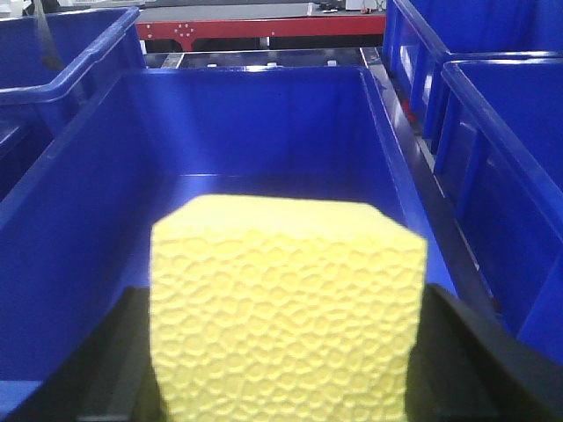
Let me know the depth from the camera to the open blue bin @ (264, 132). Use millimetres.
The camera is 642mm from the open blue bin @ (264, 132).
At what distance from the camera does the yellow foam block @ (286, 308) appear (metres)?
0.084m, roughly.
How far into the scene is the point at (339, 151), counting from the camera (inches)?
I'd estimate 25.6in.
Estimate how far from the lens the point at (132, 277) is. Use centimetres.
Depth: 51.8cm.
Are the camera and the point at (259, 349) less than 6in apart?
yes
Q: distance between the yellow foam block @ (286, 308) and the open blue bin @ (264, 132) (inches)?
About 22.4in, straight-line.
